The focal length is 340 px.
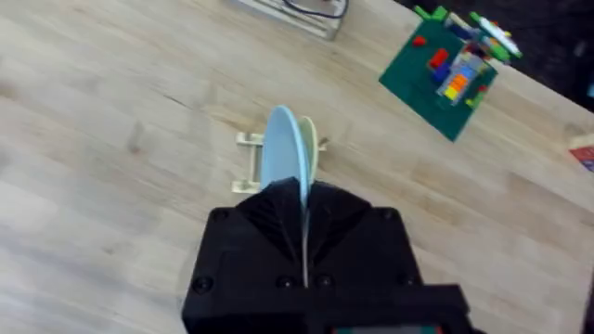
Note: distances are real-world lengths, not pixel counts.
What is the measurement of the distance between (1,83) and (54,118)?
76 mm

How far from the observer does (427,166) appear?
0.536 m

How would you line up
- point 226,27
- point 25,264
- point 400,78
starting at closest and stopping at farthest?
1. point 25,264
2. point 226,27
3. point 400,78

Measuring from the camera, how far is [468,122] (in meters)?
0.565

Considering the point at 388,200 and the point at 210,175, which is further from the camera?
the point at 388,200

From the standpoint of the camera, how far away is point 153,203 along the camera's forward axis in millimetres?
443

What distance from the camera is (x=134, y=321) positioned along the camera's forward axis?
1.370 ft

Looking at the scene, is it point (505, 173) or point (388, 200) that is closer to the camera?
point (388, 200)

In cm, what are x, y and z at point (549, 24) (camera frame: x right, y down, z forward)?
(135.2, -74.9, 184.2)

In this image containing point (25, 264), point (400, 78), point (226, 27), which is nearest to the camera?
point (25, 264)

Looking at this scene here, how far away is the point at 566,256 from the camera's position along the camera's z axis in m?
0.570

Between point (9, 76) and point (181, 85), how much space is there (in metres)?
0.207

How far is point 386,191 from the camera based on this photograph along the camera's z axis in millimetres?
515

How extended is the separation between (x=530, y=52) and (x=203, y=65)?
1.927 meters

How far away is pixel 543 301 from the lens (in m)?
0.548

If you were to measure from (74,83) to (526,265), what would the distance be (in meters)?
0.725

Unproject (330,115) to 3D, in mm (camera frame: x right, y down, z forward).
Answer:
(45, -70, 514)

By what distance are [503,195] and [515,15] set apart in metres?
1.704

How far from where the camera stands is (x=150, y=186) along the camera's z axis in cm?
44.5

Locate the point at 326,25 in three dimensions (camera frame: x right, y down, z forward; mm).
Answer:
(38, -207, 515)

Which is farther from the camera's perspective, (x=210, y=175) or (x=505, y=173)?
(x=505, y=173)

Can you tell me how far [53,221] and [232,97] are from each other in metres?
0.272

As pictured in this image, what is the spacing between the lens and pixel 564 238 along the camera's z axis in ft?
1.884
